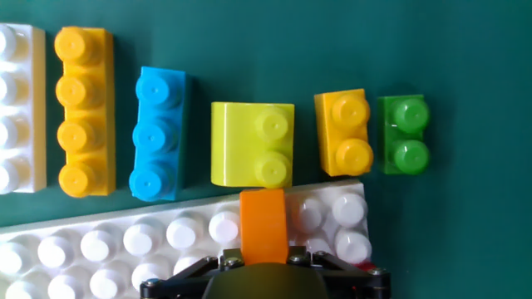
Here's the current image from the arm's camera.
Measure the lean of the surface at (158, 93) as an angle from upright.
86 degrees
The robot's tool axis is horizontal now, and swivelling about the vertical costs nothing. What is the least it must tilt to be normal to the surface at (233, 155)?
81 degrees
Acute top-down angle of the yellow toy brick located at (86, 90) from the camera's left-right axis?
89 degrees
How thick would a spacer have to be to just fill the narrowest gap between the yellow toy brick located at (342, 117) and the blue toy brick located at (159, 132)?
96 mm
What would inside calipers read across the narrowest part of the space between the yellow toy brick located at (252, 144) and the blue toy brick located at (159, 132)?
17 mm
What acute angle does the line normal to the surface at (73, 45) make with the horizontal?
85 degrees
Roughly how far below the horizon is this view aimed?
83 degrees
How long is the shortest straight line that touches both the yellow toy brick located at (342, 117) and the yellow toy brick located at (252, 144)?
22 mm
